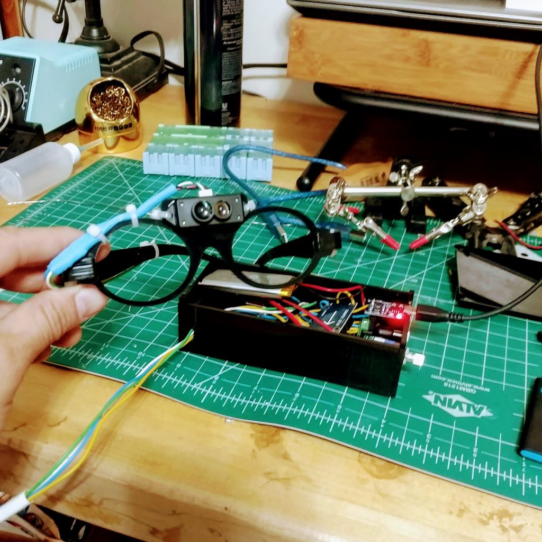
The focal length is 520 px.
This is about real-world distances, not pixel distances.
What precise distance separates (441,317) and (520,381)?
0.31 feet

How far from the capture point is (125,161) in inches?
33.3

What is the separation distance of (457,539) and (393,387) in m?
0.13

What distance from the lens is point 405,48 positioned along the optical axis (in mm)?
650

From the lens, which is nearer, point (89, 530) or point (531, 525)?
point (531, 525)

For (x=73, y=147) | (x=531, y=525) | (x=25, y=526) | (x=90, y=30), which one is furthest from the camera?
(x=90, y=30)

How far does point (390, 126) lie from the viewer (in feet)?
3.36

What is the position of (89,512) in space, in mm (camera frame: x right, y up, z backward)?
(-143, -190, -412)

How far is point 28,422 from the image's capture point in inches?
17.3

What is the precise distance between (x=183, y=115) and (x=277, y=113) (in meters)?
0.18

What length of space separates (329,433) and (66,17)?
1001 mm

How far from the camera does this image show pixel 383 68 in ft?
2.20

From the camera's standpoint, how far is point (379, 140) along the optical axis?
3.15 feet

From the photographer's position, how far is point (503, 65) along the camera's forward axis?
625 millimetres

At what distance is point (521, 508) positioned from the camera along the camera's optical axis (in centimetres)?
39

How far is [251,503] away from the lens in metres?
0.39

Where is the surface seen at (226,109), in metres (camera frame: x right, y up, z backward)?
(-0.08, 0.27, -0.89)

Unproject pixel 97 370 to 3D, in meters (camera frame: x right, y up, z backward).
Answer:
(-0.16, -0.09, -0.48)

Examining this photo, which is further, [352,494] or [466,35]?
[466,35]

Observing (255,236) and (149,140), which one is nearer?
(255,236)

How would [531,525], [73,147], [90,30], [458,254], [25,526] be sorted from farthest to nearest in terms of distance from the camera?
[90,30] > [73,147] > [458,254] > [25,526] > [531,525]

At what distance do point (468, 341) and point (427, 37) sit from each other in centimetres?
37

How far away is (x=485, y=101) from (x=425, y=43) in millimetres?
103
